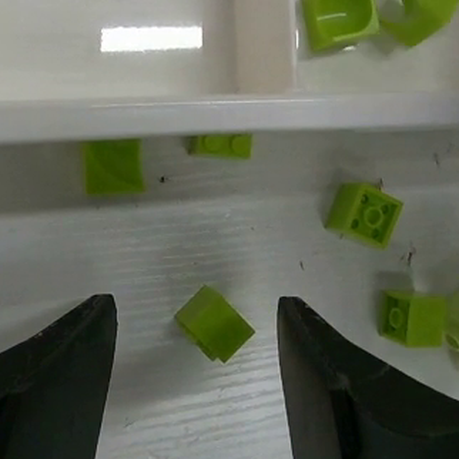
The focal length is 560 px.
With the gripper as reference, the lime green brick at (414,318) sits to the right.
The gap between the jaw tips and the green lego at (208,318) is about 0.006 meters.
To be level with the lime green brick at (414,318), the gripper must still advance 0.011 meters.
